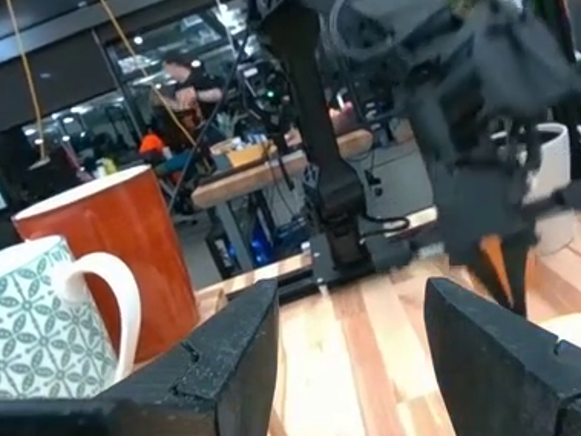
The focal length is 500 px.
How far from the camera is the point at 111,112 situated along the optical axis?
16.072ft

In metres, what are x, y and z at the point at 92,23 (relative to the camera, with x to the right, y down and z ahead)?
(-1.873, -1.840, 4.728)

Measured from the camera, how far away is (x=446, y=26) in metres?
0.370

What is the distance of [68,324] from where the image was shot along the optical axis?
9.64 inches

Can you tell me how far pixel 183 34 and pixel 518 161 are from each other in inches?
195.36

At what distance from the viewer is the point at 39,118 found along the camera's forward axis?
15.911 feet

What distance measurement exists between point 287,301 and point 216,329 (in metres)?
0.756

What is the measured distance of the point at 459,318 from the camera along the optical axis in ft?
0.282

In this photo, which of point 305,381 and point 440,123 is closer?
point 440,123

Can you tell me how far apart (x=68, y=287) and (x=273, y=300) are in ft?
0.608

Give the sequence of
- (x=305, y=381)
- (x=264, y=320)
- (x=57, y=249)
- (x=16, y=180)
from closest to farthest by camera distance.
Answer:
(x=264, y=320) < (x=57, y=249) < (x=305, y=381) < (x=16, y=180)

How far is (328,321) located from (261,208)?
2.792 metres

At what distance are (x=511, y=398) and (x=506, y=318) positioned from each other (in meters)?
0.017

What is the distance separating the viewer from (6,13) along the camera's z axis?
182.42 inches

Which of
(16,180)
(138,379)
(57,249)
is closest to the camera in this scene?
(138,379)

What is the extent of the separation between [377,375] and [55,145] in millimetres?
5058

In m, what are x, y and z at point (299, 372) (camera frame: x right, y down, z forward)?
(0.012, 0.189, 0.611)

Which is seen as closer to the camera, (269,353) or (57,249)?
(269,353)

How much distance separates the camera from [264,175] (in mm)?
2624

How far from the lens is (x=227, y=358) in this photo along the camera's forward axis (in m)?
0.070

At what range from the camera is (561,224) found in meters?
0.663

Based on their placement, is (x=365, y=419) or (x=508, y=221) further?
(x=365, y=419)

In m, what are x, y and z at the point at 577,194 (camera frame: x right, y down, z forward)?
(0.218, -0.018, 0.367)
